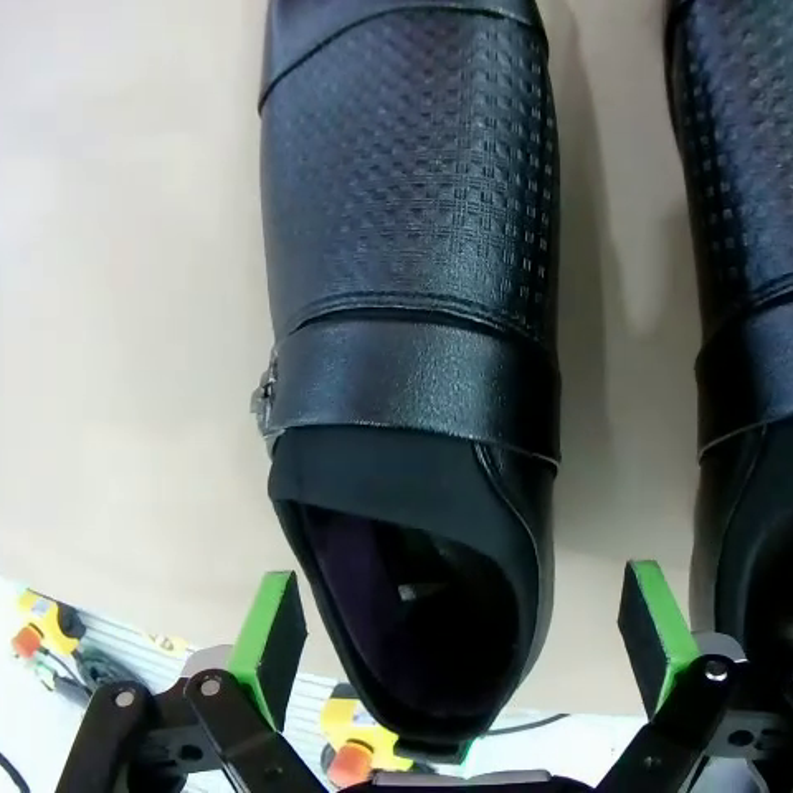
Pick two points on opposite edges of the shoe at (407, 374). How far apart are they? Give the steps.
Physical size ≈ 6.5 cm
Endpoints: (273, 375), (557, 373)
Size in pixels = √((557 − 273)² + (375 − 373)²) = 284 px
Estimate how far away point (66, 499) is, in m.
0.32
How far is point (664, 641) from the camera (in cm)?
10.6
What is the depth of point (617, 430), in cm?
20.9
